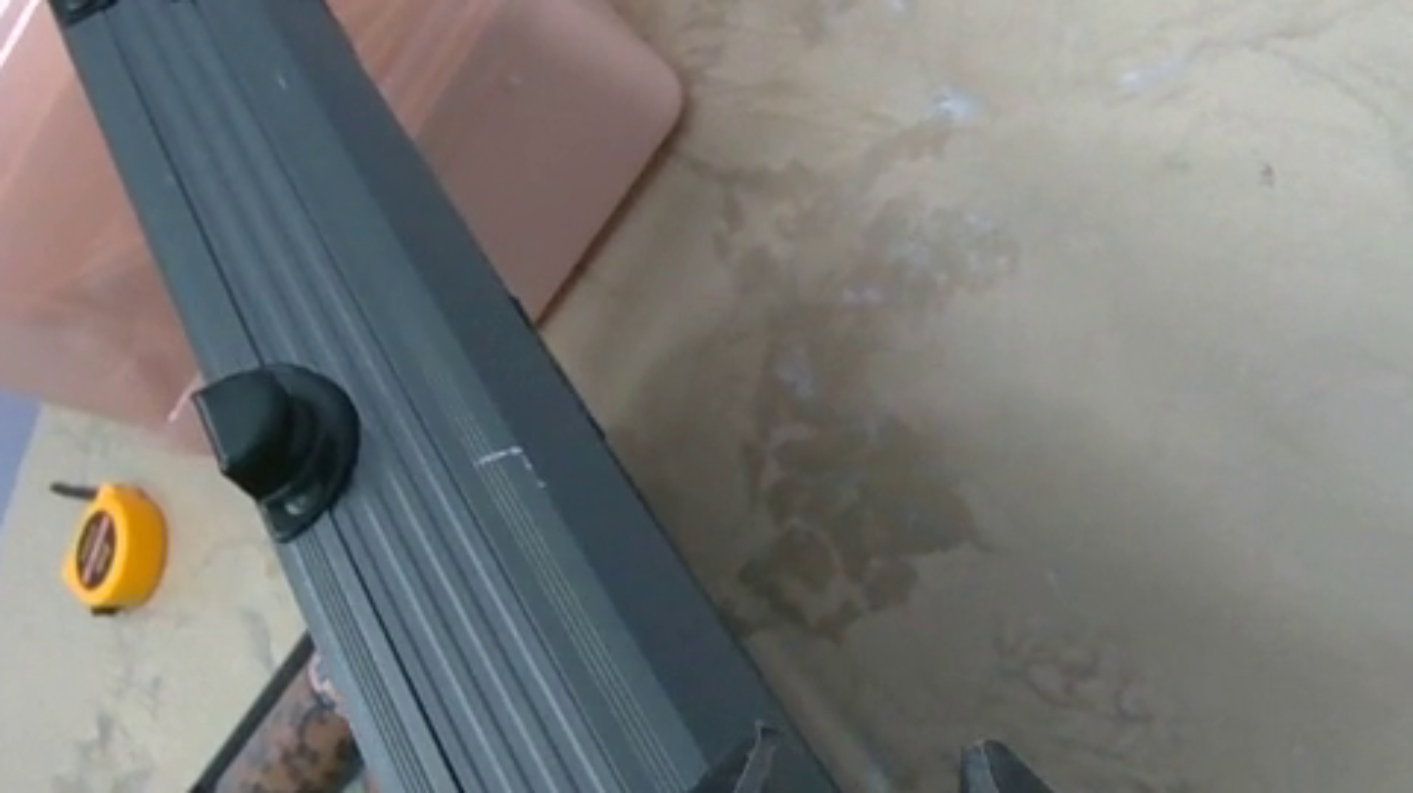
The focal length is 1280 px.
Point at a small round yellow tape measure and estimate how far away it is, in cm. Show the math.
Pixel: (118, 536)
Opposite edges: (105, 485), (122, 610)
Size in pixels = √((122 − 105)² + (610 − 485)²) = 126 px
True size ≈ 6.5 cm
Distance = focal length × true size ÷ size in pixels = 1280 × 6.5 ÷ 126 = 66.0 cm
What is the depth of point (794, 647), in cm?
41.8
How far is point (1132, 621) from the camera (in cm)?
35.7
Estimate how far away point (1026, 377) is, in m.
0.388
